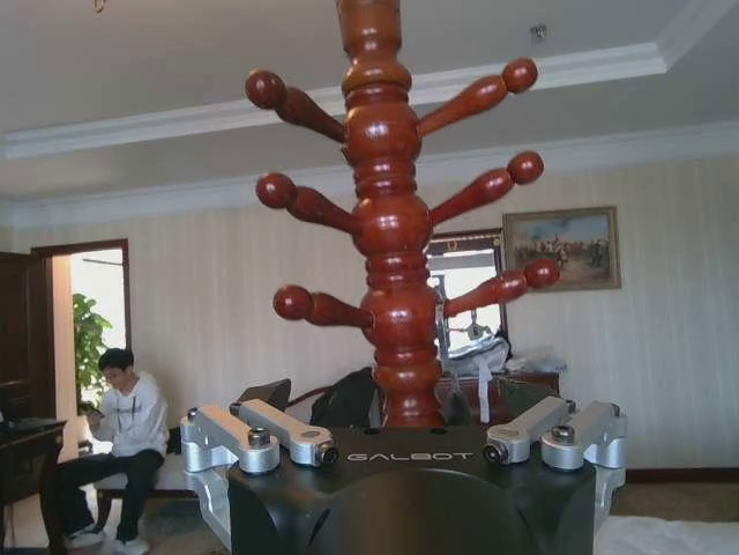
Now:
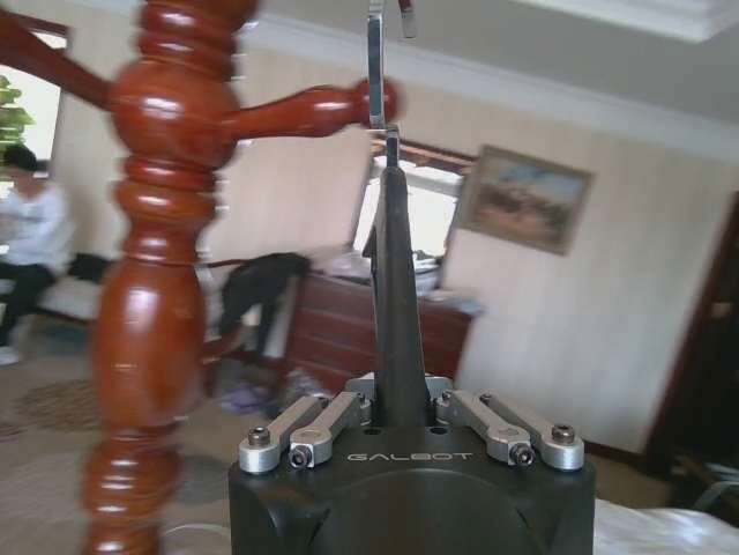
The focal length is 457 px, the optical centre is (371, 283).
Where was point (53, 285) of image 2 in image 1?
[161, 465]
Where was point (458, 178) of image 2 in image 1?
[492, 251]
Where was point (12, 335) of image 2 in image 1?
[138, 527]
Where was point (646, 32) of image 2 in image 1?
[613, 81]
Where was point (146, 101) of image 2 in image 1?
[390, 314]
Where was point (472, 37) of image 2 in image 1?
[462, 133]
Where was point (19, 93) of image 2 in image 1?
[94, 302]
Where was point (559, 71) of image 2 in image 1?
[547, 132]
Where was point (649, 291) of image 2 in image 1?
[719, 294]
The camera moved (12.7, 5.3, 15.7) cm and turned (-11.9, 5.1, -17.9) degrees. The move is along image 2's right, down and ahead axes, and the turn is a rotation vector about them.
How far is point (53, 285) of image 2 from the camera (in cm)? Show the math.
In image 1: (161, 465)
Lens distortion: small
With the camera's turn undone = (161, 465) rotated by (11.9, -5.1, 17.9) degrees = (88, 291)
Shift in x = 88 - 53 = 35 px
Pixels from centre = 88 - 371 = -283 px
Depth = (focal length × move right - pixels from centre × move ahead) / shift = (457 × 12.7 - (-283) × 15.7) / 35 = (5803.9 - (-4443.1)) / 35 = 10247 / 35 = 292.8 cm
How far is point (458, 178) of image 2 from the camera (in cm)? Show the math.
In image 1: (492, 251)
Lens distortion: small
With the camera's turn undone = (492, 251) rotated by (11.9, -5.1, 17.9) degrees = (471, 189)
Shift in x = 471 - 458 = 13 px
Pixels from centre = 471 - 371 = 100 px
Depth = (focal length × move right - pixels from centre × move ahead) / shift = (457 × 12.7 - 100 × 15.7) / 13 = (5803.9 - 1570) / 13 = 4233.9 / 13 = 325.7 cm
